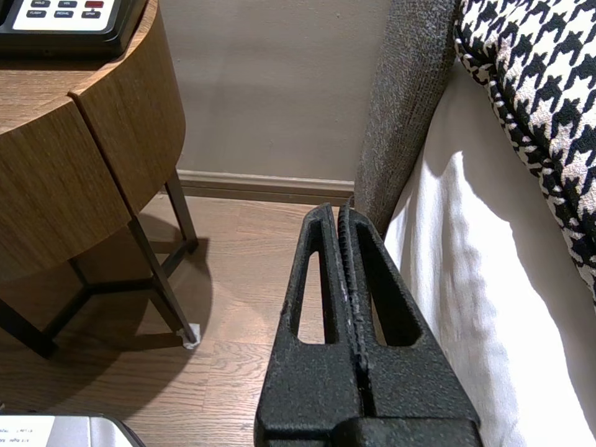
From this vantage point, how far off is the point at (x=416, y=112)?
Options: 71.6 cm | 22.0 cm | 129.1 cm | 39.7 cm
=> 39.7 cm
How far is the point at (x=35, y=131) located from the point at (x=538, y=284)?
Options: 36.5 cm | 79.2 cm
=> 36.5 cm
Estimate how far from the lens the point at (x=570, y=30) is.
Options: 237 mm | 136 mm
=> 237 mm
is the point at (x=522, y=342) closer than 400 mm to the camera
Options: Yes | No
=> Yes
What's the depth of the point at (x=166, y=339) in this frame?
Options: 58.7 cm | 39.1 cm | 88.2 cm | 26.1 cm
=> 88.2 cm
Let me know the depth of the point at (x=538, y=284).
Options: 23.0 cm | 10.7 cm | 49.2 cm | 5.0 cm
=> 23.0 cm
